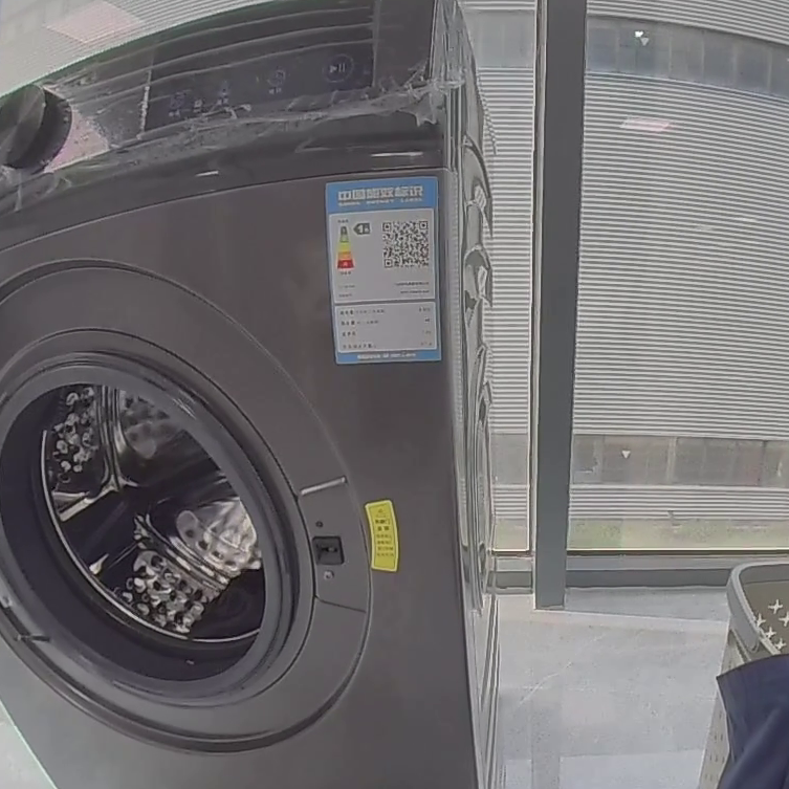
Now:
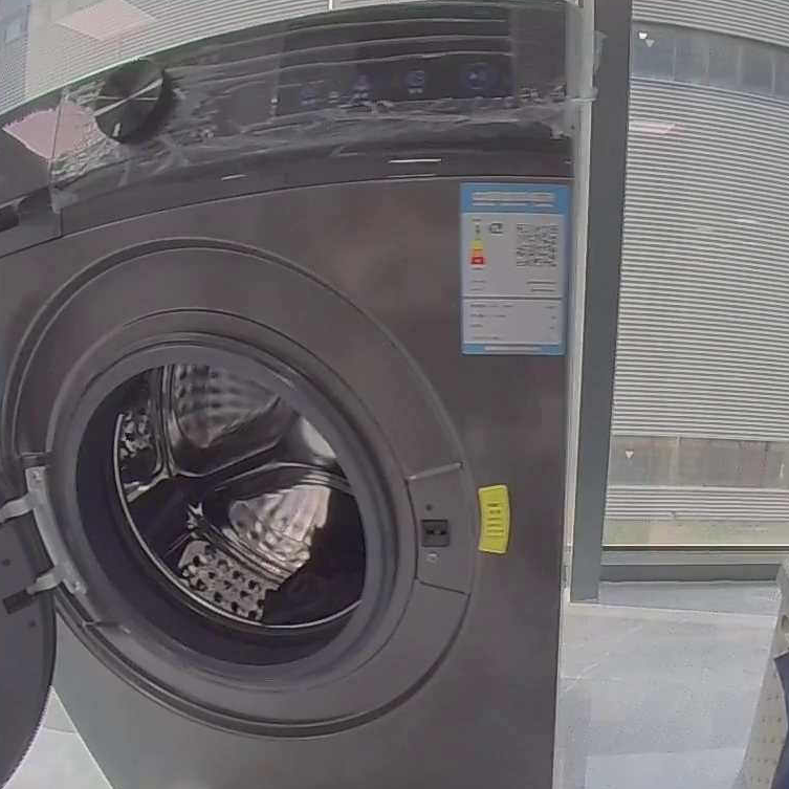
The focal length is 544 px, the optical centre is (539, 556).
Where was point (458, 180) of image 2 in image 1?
[323, 181]
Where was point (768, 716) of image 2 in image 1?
[717, 734]
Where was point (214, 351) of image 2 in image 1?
[105, 370]
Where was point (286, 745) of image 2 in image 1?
[213, 759]
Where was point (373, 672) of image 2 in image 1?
[286, 688]
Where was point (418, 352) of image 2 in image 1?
[294, 364]
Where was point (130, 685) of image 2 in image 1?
[65, 697]
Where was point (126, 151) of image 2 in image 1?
[18, 176]
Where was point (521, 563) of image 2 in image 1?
[416, 580]
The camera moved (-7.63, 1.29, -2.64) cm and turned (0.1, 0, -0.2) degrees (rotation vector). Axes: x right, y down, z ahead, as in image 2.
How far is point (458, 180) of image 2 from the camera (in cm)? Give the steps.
Match in image 1: (323, 181)
Lens distortion: too large to triangulate
Depth: about 29.4 cm
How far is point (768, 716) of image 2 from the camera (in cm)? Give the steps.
Match in image 1: (717, 734)
Lens distortion: too large to triangulate
Depth: about 67.0 cm
